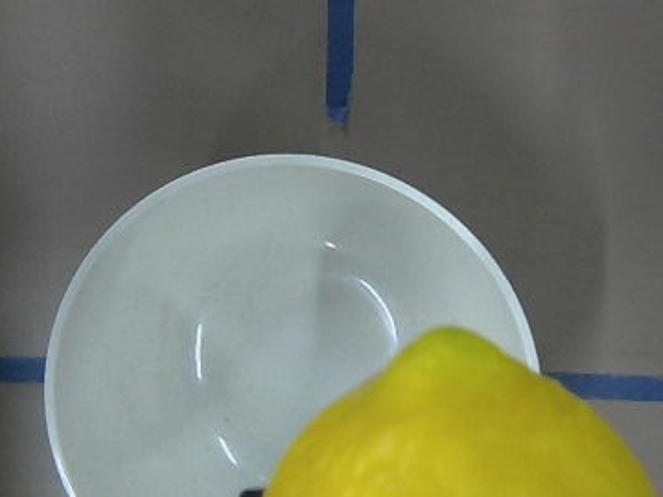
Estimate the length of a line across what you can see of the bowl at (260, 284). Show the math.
Real size ≈ 14.7 cm
Opposite edges: (56, 462), (451, 214)
Size in pixels = √((451 - 56)² + (462 - 214)²) = 466 px
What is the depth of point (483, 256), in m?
0.278
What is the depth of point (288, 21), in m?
0.315
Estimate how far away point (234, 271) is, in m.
0.322
